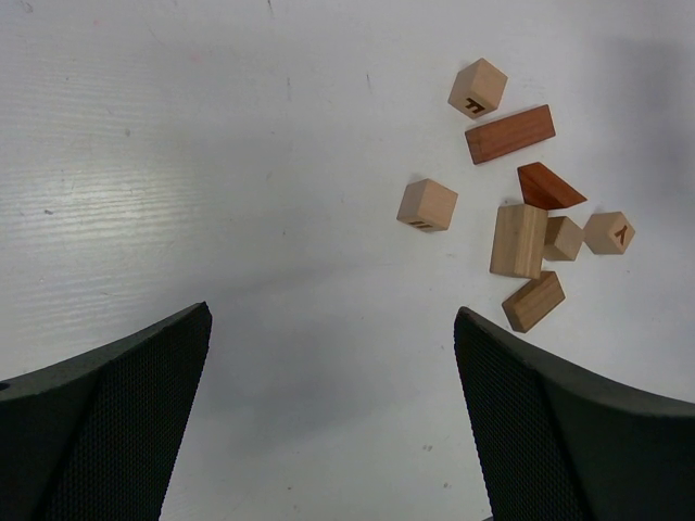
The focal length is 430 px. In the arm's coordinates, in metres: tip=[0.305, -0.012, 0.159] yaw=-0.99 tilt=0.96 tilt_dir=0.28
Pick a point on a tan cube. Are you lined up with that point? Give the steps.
Tan cube: at (478, 88)
Going straight down, the gripper lands at: (252, 293)
Gap right in the picture ≈ 0.166 m
Gap up in the picture ≈ 0.158 m
Picture right, in the arm's axes = (cos(yaw), sin(yaw)) = (cos(-0.99), sin(-0.99)) = (0.549, -0.836)
Picture up, in the arm's axes = (-sin(yaw), cos(yaw)) = (0.836, 0.549)
Move = gap right × picture right + gap up × picture up = 0.166 × (0.549, -0.836) + 0.158 × (0.836, 0.549) = (0.223, -0.052) m
New position = tip + move = (0.305, -0.012) + (0.223, -0.052) = (0.528, -0.064) m
Distance to move = √(0.223² + (-0.052)²) = 0.229 m
Lined up (within 0.02 m)? 0.229 ≥ 0.02, so no
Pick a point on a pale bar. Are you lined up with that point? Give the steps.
Pale bar: at (518, 240)
Going straight down, the gripper lands at: (252, 293)
Gap right in the picture ≈ 0.213 m
Gap up in the picture ≈ 0.042 m
Picture right, in the arm's axes = (cos(yaw), sin(yaw)) = (cos(-0.99), sin(-0.99)) = (0.549, -0.836)
Picture up, in the arm's axes = (-sin(yaw), cos(yaw)) = (0.836, 0.549)
Move = gap right × picture right + gap up × picture up = 0.213 × (0.549, -0.836) + 0.042 × (0.836, 0.549) = (0.152, -0.155) m
New position = tip + move = (0.305, -0.012) + (0.152, -0.155) = (0.457, -0.167) m
Distance to move = √(0.152² + (-0.155)²) = 0.217 m
Lined up (within 0.02 m)? 0.217 ≥ 0.02, so no
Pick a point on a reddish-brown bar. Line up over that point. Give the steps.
Reddish-brown bar: at (509, 134)
Going straight down, the gripper lands at: (252, 293)
Gap right in the picture ≈ 0.213 m
Gap up in the picture ≈ 0.134 m
Picture right, in the arm's axes = (cos(yaw), sin(yaw)) = (cos(-0.99), sin(-0.99)) = (0.549, -0.836)
Picture up, in the arm's axes = (-sin(yaw), cos(yaw)) = (0.836, 0.549)
Move = gap right × picture right + gap up × picture up = 0.213 × (0.549, -0.836) + 0.134 × (0.836, 0.549) = (0.229, -0.105) m
New position = tip + move = (0.305, -0.012) + (0.229, -0.105) = (0.534, -0.117) m
Distance to move = √(0.229² + (-0.105)²) = 0.252 m
Lined up to begin with (within 0.02 m)? 0.252 ≥ 0.02, so no
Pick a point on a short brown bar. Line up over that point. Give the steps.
Short brown bar: at (533, 301)
Going straight down, the gripper lands at: (252, 293)
Gap right in the picture ≈ 0.246 m
Gap up in the picture ≈ -0.010 m
Picture right, in the arm's axes = (cos(yaw), sin(yaw)) = (cos(-0.99), sin(-0.99)) = (0.549, -0.836)
Picture up, in the arm's axes = (-sin(yaw), cos(yaw)) = (0.836, 0.549)
Move = gap right × picture right + gap up × picture up = 0.246 × (0.549, -0.836) + (-0.010) × (0.836, 0.549) = (0.127, -0.211) m
New position = tip + move = (0.305, -0.012) + (0.127, -0.211) = (0.432, -0.223) m
Distance to move = √(0.127² + (-0.211)²) = 0.246 m
Lined up to begin with (within 0.02 m)? 0.246 ≥ 0.02, so no
